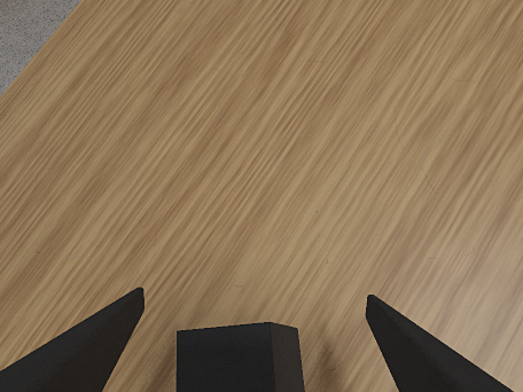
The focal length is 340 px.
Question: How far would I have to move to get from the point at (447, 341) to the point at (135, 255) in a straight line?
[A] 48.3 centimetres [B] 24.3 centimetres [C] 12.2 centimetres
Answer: B

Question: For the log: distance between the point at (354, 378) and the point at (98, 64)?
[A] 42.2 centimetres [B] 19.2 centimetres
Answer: A

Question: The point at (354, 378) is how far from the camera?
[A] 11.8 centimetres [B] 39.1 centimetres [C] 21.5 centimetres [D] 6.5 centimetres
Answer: C

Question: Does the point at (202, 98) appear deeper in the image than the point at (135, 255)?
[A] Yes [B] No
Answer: A

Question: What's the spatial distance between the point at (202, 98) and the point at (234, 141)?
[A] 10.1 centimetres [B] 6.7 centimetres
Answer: B

